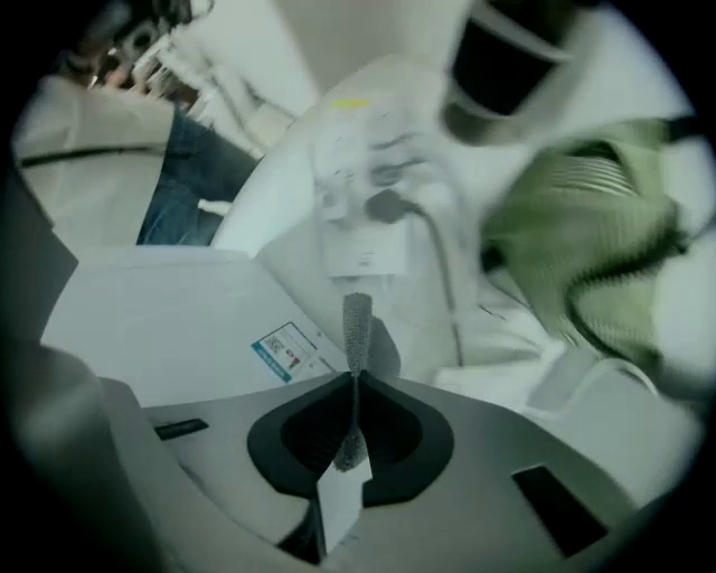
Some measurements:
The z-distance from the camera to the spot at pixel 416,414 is 7.1 centimetres.
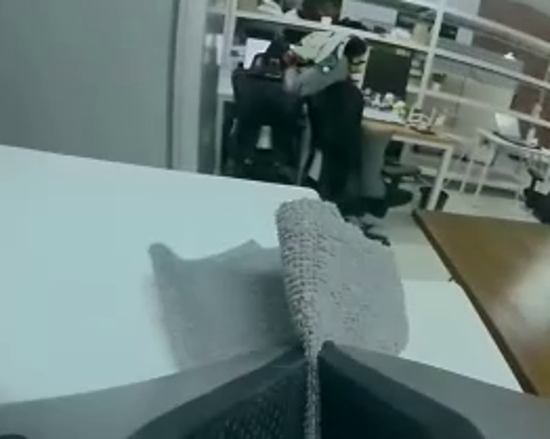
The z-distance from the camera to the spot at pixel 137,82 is 54.5 centimetres.
